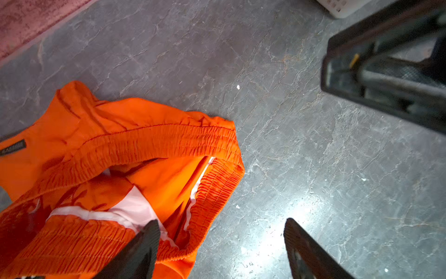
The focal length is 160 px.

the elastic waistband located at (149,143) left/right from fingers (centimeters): left 10.5
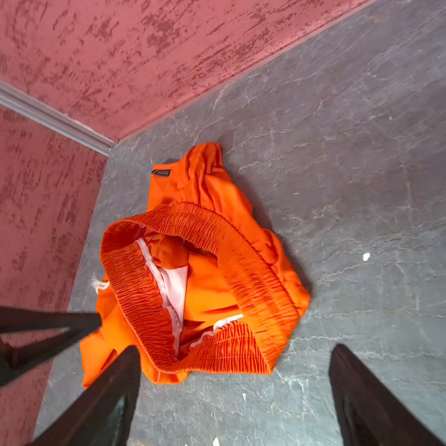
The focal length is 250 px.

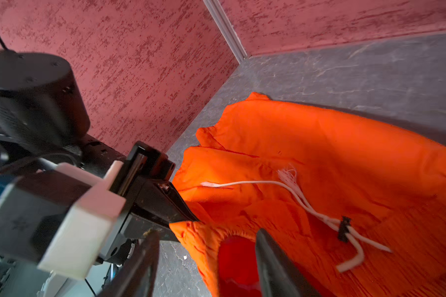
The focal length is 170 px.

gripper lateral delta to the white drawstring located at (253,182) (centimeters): right 9.9
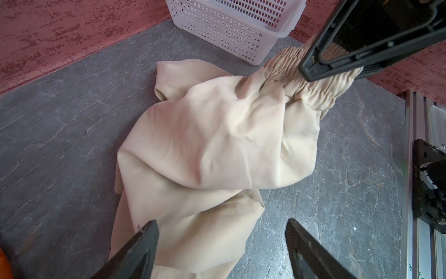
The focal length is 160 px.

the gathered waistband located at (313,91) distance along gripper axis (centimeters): 9.9
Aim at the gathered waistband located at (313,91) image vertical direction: up
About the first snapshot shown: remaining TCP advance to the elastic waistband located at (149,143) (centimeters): 14.6
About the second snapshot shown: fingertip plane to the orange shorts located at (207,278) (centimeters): 19.4
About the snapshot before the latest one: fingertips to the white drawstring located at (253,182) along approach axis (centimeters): 20.3
